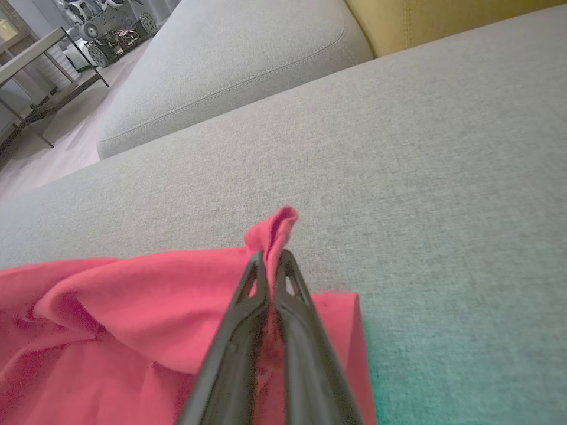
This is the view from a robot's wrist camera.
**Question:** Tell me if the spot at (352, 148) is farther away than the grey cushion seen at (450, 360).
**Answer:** yes

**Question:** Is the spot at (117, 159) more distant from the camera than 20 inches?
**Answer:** no

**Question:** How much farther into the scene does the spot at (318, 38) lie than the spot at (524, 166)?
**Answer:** 12.8 inches

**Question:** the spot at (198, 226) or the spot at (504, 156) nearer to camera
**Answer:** the spot at (504, 156)

